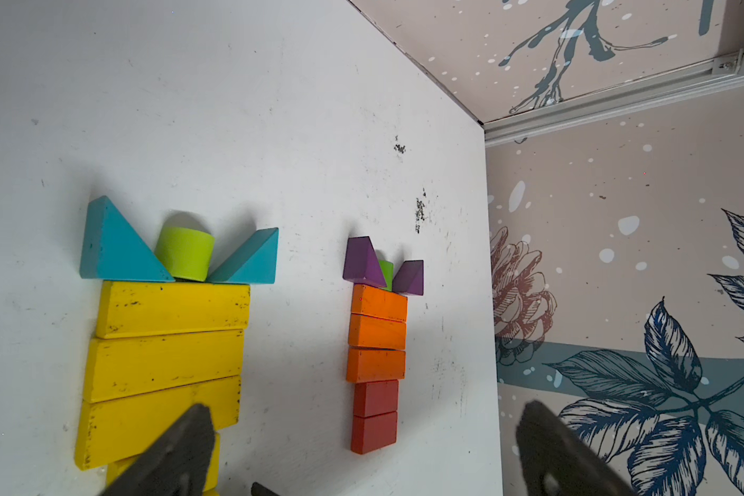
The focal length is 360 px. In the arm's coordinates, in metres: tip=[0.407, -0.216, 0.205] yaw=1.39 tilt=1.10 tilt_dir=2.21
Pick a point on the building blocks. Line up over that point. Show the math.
Building blocks: pixel (169, 309)
Where the gripper would land: (113, 362)
Gap right in the image ≈ 0.026 m
Gap up in the image ≈ 0.026 m
Image right, in the arm's axes = (cos(yaw), sin(yaw)) = (cos(1.39), sin(1.39)) = (0.180, 0.984)
Image up, in the arm's axes = (-sin(yaw), cos(yaw)) = (-0.984, 0.180)
Move = gap right * image right + gap up * image up = 0.026 * (0.180, 0.984) + 0.026 * (-0.984, 0.180) = (-0.021, 0.030) m
New position = tip + move = (0.407, -0.216) + (-0.021, 0.030) = (0.386, -0.186) m
Length of the move = sqrt((-0.021)^2 + 0.030^2) = 0.037 m
Lined up before moving (within 0.02 m)? 0.037 >= 0.02, so no
